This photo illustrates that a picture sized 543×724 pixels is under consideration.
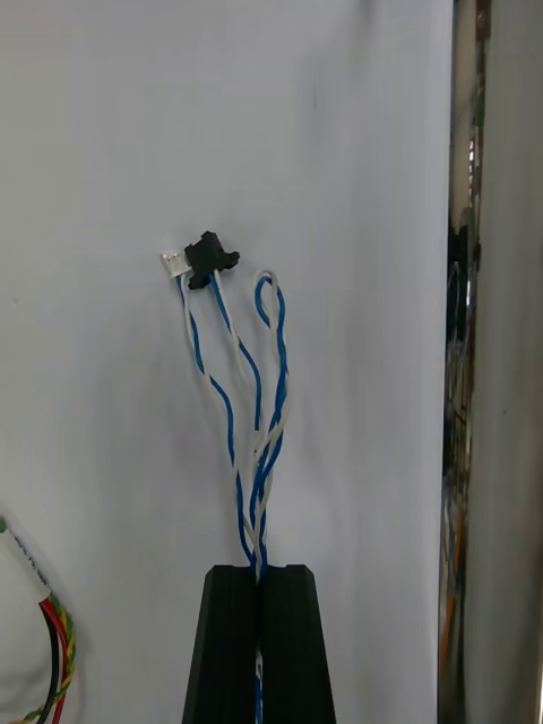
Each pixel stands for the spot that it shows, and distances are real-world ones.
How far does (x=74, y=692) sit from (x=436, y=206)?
0.593 feet

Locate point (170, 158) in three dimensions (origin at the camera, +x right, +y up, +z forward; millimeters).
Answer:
(-22, 50, 109)

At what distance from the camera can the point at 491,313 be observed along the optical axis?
10.9 cm

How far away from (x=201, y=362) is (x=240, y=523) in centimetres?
4.9

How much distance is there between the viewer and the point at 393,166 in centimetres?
11.0

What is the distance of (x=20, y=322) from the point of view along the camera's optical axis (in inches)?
4.61

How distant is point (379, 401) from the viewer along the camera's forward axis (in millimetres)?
123

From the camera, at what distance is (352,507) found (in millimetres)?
129

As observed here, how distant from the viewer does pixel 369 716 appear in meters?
0.14

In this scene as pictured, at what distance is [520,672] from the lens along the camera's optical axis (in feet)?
0.37

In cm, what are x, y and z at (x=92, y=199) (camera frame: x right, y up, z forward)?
(-4.2, 4.1, 11.1)

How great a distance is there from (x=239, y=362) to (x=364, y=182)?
0.183 ft

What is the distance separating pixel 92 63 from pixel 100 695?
181mm

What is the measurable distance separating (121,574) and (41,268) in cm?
9.0

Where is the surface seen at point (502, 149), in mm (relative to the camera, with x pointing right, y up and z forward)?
(54, 48, 99)

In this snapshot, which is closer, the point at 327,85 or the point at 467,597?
the point at 327,85

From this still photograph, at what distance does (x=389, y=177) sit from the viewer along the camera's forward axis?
0.11 m

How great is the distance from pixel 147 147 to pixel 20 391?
2.85 inches

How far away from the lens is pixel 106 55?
0.10 m

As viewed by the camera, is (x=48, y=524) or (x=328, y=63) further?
(x=48, y=524)
